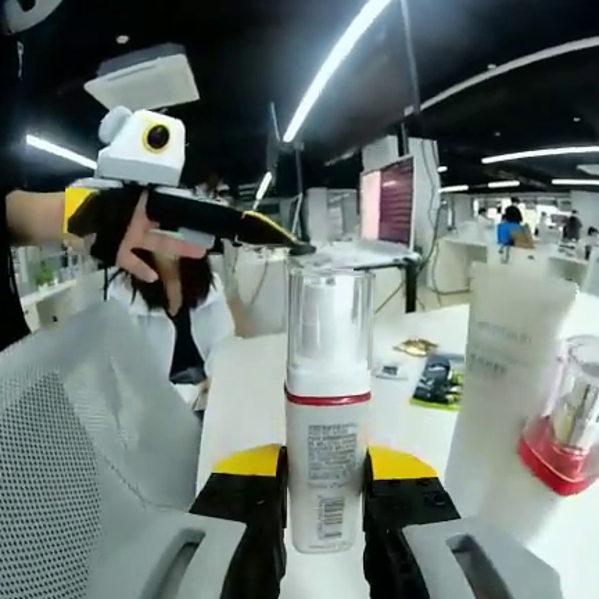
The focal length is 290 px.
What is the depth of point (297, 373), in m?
0.09
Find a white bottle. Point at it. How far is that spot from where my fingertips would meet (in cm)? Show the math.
Where the fingertips would meet: at (350, 432), depth ≈ 12.8 cm
White bottle: at (329, 302), depth ≈ 8.5 cm
Ahead = object depth - fingertip depth = 8.5 - 12.8 = -4.3 cm
Right of the fingertips ≈ -1.0 cm
Down from the fingertips ≈ -5.8 cm
Total distance = sqrt(ahead^2 + right^2 + down^2) = sqrt((-4.3)^2 + (-1.0)^2 + (-5.8)^2) = 7.3 cm
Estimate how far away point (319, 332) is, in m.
0.09
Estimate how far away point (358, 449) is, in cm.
9.1
